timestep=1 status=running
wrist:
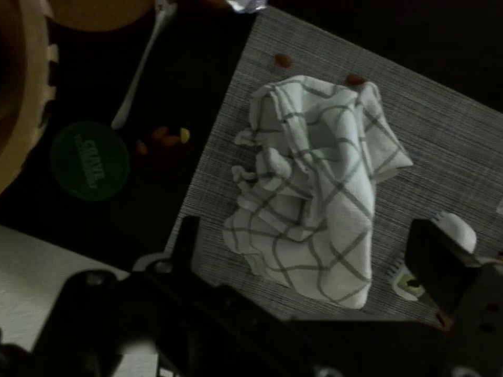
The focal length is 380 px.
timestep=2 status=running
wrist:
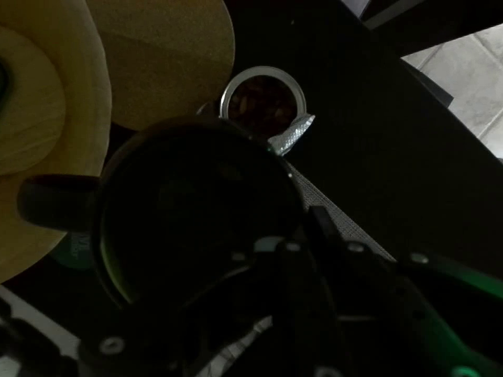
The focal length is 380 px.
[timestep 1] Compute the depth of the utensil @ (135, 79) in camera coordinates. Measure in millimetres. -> 389 mm
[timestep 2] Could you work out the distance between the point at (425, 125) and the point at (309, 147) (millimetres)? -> 139 mm
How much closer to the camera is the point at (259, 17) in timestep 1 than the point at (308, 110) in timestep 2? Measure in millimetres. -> 59 mm
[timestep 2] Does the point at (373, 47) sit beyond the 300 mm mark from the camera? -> yes
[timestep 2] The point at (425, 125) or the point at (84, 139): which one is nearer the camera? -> the point at (84, 139)
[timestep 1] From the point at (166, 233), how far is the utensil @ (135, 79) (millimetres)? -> 169 mm
